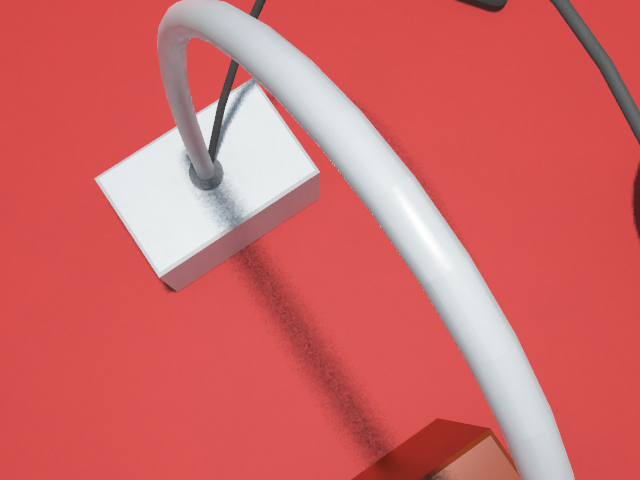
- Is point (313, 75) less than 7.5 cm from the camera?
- No
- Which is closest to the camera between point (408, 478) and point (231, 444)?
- Point (408, 478)
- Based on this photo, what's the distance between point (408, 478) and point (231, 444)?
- 15.9 cm
